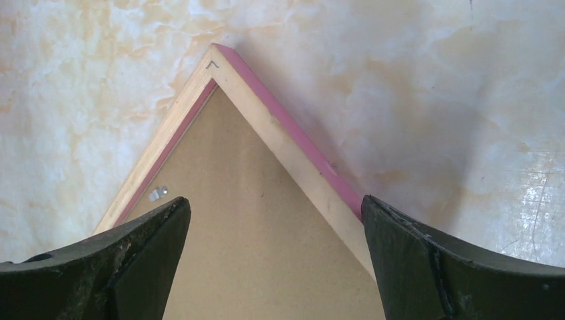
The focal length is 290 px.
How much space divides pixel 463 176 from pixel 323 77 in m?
0.088

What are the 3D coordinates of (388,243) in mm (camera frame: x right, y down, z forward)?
(41, 32, 113)

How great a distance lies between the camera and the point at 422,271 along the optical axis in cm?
8.6

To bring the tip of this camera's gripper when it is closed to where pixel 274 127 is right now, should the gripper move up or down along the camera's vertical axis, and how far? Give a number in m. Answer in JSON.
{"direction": "up", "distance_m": 0.040}

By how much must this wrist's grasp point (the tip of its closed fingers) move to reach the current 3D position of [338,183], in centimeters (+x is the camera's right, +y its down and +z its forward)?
(3.4, -0.9, 0.7)

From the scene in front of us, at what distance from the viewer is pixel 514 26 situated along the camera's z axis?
121 mm

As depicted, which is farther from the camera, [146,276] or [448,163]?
[448,163]

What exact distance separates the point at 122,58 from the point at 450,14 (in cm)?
24.5

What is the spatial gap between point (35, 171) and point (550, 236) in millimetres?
493

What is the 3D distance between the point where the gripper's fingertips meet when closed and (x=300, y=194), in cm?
2.7

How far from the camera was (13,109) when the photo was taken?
365mm

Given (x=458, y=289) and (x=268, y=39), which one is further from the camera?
(x=268, y=39)

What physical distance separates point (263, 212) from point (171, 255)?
0.270 feet

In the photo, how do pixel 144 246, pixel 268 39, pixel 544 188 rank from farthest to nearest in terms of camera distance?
pixel 268 39, pixel 544 188, pixel 144 246

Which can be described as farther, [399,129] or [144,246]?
[399,129]

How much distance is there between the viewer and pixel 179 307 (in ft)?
0.849

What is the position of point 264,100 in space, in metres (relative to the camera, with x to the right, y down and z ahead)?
(-0.011, -0.036, 0.169)

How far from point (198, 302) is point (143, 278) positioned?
0.169 meters

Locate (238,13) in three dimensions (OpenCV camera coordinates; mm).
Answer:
(-28, -96, 185)

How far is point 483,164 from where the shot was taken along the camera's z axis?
0.133m

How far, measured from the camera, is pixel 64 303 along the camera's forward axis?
6.2cm

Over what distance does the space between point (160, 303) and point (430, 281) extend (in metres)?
0.098

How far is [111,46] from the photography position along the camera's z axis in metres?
0.251

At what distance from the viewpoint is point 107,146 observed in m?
0.277

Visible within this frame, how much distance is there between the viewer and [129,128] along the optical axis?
0.840 ft

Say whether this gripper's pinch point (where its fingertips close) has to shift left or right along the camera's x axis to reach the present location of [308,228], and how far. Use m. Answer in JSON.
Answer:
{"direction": "right", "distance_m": 0.020}

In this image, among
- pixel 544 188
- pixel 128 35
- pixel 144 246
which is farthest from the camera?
pixel 128 35
